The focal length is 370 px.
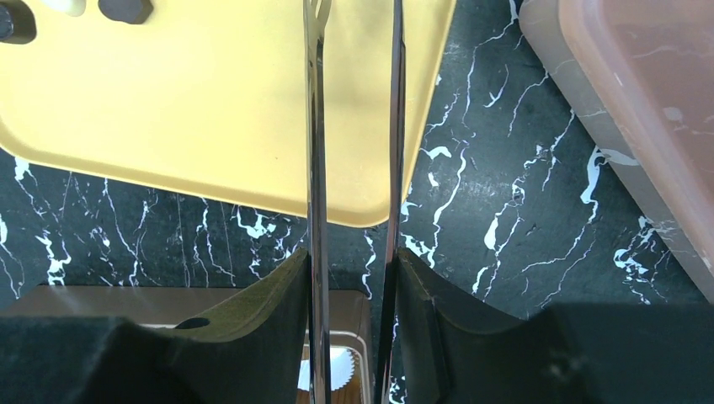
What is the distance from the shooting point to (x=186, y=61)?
0.785 ft

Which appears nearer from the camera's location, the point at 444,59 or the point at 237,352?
the point at 237,352

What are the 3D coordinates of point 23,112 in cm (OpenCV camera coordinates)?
(-24.2, -6.8, 26.2)

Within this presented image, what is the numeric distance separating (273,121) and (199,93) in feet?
0.175

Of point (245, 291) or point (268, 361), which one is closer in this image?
point (268, 361)

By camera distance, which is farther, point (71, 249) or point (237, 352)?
point (71, 249)

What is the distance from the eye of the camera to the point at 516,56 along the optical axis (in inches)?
8.82

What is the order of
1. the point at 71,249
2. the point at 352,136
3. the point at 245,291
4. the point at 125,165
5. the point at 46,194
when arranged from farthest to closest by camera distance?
the point at 71,249 → the point at 46,194 → the point at 125,165 → the point at 352,136 → the point at 245,291

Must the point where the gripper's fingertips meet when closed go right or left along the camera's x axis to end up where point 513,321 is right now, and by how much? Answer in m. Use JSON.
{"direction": "right", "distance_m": 0.033}

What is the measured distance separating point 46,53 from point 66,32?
2.3 cm

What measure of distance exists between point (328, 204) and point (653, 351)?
24.6 centimetres

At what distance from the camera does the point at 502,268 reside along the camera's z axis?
28.7cm

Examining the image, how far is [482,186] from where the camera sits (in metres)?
0.260

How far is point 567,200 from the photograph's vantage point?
260 mm

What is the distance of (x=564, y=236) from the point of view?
271 mm

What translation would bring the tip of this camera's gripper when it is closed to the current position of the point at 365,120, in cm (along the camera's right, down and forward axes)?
(0.7, -7.6, 9.5)

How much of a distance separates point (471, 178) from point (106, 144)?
10.52 inches

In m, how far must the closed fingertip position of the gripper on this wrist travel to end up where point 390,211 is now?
0.045

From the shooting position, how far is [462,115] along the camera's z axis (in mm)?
242

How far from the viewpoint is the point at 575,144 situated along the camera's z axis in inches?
9.55

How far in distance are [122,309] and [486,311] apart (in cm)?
32.0

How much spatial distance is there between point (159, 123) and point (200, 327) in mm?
233

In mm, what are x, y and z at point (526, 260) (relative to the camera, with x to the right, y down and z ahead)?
(131, 42, 282)

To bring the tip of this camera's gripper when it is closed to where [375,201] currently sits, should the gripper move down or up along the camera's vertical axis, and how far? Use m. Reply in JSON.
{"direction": "up", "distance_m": 0.022}

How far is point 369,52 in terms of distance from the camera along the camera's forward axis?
227 mm

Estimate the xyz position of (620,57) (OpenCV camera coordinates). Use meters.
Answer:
(0.085, -0.048, 0.117)

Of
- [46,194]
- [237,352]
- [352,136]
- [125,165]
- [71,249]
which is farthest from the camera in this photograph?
[71,249]
